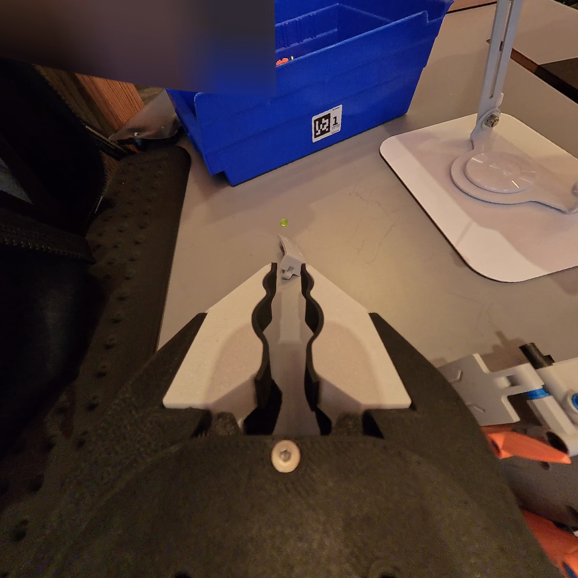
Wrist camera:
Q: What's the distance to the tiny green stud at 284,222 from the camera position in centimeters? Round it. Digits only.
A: 26
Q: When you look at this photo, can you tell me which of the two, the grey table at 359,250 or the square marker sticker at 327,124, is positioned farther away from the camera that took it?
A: square marker sticker
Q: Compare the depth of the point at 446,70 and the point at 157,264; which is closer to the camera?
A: point at 157,264
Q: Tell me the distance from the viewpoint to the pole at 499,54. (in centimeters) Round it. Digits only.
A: 22
